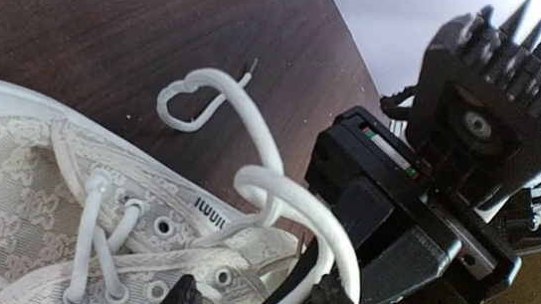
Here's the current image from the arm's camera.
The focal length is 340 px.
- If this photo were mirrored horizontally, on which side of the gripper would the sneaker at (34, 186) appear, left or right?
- right
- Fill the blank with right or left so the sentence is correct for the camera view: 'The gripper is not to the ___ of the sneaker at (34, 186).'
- left
